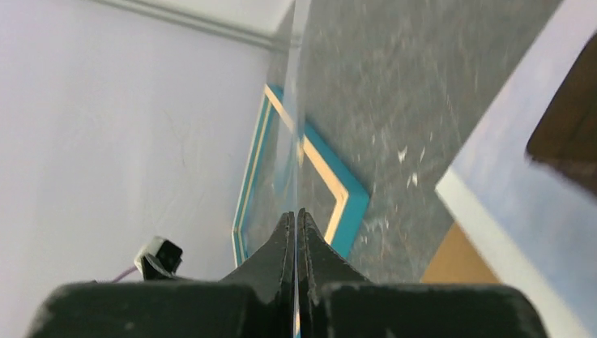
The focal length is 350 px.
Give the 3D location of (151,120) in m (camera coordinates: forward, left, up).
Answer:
(0.743, 0.311, 0.102)

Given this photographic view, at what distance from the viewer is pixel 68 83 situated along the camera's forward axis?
2.302ft

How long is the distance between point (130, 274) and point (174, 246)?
11.69 inches

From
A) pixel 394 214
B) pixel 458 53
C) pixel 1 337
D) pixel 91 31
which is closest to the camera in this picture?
pixel 458 53

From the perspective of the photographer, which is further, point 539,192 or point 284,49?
point 284,49

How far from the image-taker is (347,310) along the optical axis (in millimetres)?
32

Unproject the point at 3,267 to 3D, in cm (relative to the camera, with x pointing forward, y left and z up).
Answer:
(63.0, 53.8, -17.9)

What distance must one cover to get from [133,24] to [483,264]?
81.6 cm

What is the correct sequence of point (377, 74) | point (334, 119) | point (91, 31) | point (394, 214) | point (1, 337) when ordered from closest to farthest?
point (394, 214), point (377, 74), point (334, 119), point (1, 337), point (91, 31)

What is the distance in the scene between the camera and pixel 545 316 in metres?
0.136

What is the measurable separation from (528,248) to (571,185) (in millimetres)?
31

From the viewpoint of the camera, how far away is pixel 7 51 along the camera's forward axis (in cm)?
67.4

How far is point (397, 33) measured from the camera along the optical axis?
0.287m

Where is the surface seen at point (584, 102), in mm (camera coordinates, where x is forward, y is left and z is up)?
(136, -112, 26)

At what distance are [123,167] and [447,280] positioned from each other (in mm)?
689

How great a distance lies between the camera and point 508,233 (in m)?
0.158

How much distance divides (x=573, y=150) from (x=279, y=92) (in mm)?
513

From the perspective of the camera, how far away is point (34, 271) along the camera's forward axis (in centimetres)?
64.4

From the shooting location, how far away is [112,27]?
74.0 cm

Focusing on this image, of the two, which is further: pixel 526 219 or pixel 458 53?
pixel 458 53

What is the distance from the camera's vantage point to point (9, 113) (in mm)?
663

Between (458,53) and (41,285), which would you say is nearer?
(458,53)

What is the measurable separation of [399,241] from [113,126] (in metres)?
0.670
